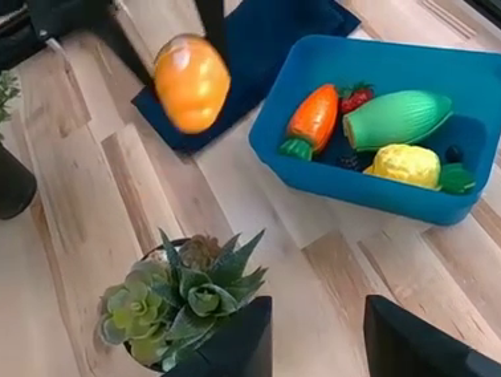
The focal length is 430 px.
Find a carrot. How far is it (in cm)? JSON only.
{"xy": [314, 118], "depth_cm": 38.5}
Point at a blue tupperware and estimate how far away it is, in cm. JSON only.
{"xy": [473, 77], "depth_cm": 34.5}
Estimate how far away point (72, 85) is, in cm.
55.0
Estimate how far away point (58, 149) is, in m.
0.509
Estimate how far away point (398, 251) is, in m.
0.354
